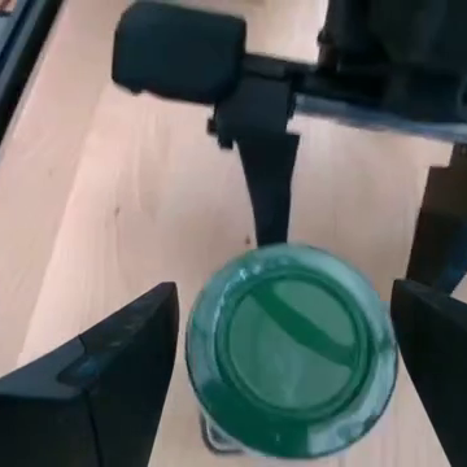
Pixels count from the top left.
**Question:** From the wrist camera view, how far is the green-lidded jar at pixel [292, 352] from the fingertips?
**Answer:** 17mm.

